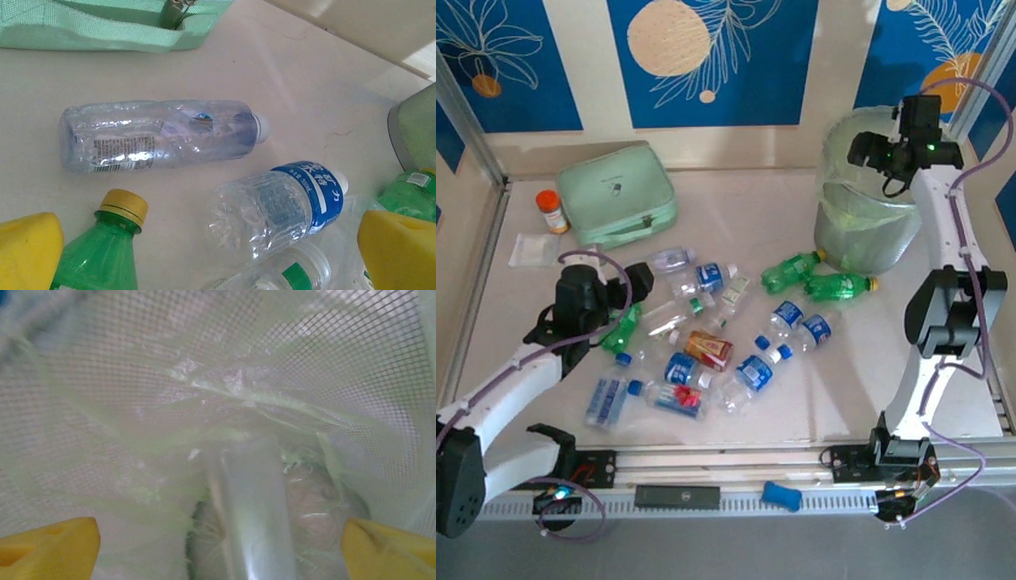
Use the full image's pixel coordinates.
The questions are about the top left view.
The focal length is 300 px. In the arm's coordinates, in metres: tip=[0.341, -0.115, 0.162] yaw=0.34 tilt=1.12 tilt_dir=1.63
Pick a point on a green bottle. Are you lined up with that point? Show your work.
Green bottle: pixel (95, 268)
Spot straight below the gripper: (123, 266)
Error right in the picture ≈ -0.016 m
Error up in the picture ≈ -0.003 m
Picture right, in the arm's axes = (cos(yaw), sin(yaw)) = (cos(0.34), sin(0.34)) = (0.943, 0.333)
Picture up, in the arm's axes = (-sin(yaw), cos(yaw)) = (-0.333, 0.943)
Move = error right × picture right + error up × picture up = -0.016 × (0.943, 0.333) + (-0.003) × (-0.333, 0.943) = (-0.014, -0.008) m
New position = tip + move = (0.341, -0.115) + (-0.014, -0.008) = (0.327, -0.123) m
Distance to move = √((-0.014)² + (-0.008)²) = 0.016 m
Lined up (within 0.02 m)? 0.016 < 0.02, so yes
